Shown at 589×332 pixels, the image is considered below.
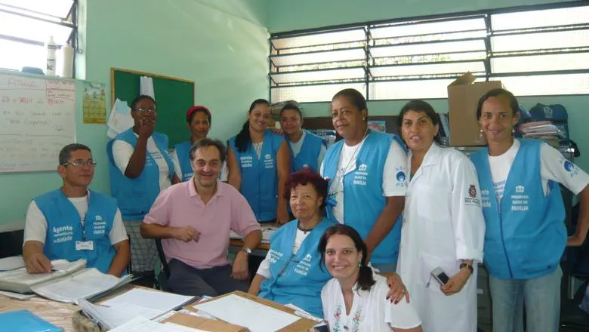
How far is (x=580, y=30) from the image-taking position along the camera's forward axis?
13.6 feet

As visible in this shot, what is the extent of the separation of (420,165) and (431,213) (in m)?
0.24

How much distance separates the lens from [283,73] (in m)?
5.58

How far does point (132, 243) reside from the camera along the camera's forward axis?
10.6ft

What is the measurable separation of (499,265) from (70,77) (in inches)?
117

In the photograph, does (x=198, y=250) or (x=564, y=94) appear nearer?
(x=198, y=250)

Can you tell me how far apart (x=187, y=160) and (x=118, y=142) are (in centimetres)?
57

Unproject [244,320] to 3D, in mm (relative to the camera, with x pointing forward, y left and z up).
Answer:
(1593, 175, -538)

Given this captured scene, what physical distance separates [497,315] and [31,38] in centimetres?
340

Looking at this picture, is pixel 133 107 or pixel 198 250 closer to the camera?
pixel 198 250

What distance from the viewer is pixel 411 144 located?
7.04 feet

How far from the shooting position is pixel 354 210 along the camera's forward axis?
2.23 meters

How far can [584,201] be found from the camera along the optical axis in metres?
2.17

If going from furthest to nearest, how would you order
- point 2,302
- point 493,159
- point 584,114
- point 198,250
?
point 584,114, point 198,250, point 493,159, point 2,302

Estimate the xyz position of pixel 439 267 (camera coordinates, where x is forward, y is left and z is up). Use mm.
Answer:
(2027, -641, -450)

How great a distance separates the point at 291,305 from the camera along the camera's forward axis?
1998mm

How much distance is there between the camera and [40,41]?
3.28 metres

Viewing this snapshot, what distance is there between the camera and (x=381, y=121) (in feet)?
15.9

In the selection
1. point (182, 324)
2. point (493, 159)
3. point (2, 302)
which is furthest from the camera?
point (493, 159)

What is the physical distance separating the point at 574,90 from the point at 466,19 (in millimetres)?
1210

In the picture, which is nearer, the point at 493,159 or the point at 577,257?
the point at 493,159

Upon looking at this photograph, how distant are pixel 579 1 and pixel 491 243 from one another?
3189mm

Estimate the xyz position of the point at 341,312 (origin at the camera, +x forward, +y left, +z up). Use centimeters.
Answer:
(179, -19, -58)
